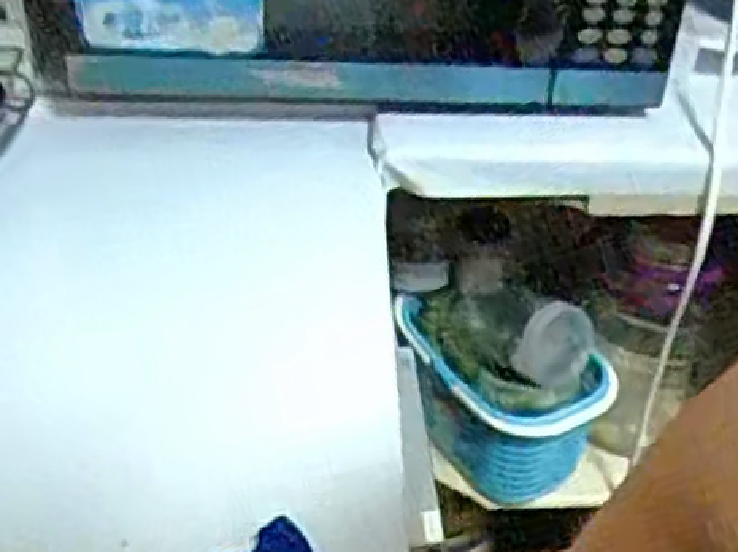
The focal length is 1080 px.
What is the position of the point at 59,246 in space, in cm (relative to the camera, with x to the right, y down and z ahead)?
(-26.9, -2.7, 96.9)

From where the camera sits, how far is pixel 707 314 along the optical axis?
3.615 ft

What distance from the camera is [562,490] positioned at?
3.990ft

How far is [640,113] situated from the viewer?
935mm

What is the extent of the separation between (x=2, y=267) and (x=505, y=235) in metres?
0.527

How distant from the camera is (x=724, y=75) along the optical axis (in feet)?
3.105

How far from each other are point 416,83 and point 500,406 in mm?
367

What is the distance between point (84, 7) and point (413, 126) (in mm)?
285

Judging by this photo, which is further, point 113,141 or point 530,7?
point 113,141

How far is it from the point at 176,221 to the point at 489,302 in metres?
0.395

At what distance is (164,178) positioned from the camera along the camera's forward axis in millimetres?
980

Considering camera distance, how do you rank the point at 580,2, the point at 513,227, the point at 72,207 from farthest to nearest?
1. the point at 513,227
2. the point at 72,207
3. the point at 580,2

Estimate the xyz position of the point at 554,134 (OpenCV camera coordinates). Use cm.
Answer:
(16.4, -12.6, 93.8)

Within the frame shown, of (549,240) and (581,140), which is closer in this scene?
(581,140)

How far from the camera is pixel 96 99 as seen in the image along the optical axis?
94.9cm

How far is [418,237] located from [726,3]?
412 millimetres

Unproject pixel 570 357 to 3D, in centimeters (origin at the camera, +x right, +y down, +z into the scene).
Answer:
(21.0, 8.4, 111.4)

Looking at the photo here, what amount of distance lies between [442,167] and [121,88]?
28.3cm

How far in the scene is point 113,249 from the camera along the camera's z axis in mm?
1005

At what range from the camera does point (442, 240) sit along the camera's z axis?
3.852 feet

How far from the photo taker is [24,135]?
3.008ft

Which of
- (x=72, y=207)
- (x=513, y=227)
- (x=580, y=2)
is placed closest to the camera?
(x=580, y=2)
